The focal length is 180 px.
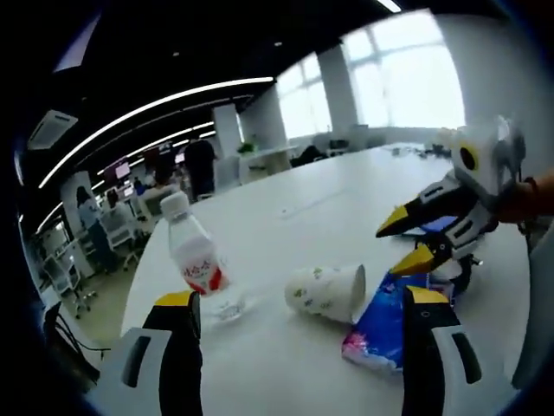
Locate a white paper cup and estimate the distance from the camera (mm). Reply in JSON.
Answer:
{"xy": [327, 292], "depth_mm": 164}

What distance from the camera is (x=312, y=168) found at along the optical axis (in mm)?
1045

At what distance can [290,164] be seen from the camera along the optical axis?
9.852 ft

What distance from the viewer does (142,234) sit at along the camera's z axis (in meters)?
2.131

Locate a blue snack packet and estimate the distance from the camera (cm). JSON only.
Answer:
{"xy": [389, 321], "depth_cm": 15.6}

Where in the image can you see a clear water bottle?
[192, 264]

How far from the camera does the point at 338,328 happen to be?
7.09 inches

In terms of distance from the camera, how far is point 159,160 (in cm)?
235.8

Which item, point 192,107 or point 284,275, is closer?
point 284,275

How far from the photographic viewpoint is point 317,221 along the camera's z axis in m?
0.442

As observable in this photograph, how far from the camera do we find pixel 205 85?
2945 mm

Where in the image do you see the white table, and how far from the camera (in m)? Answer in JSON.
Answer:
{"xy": [286, 217], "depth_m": 0.494}

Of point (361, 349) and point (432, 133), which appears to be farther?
point (432, 133)

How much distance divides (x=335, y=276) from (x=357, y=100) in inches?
123.27

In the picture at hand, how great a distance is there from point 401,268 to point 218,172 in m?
1.994

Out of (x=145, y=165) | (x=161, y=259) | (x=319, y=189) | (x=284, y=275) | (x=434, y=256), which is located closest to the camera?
(x=434, y=256)

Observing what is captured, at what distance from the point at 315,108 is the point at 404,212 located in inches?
149.50

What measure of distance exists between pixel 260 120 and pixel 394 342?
6.025 metres

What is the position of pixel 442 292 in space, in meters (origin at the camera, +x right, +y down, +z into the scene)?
(0.188, 0.100, 0.162)

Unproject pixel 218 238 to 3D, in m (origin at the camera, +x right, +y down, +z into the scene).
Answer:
(-0.205, 0.066, 0.457)

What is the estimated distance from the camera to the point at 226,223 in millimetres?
549
